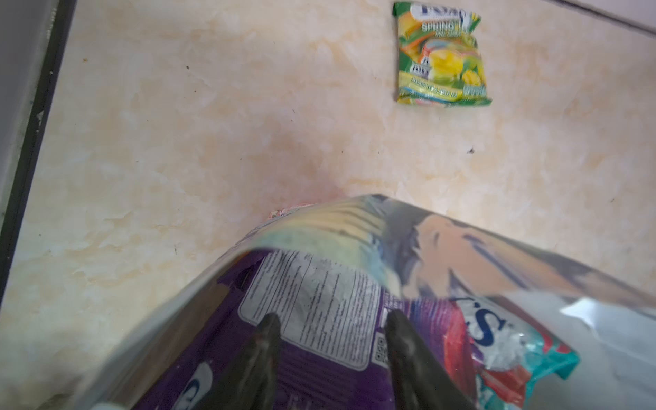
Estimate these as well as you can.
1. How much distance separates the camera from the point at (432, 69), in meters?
0.310 meters
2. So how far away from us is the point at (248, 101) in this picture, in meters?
0.293 meters
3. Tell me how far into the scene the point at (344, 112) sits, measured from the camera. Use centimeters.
31.6 centimeters
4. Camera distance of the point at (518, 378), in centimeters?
12.2 centimeters
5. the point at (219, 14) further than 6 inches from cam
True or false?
True
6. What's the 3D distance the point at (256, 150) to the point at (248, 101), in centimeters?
6.2 centimeters
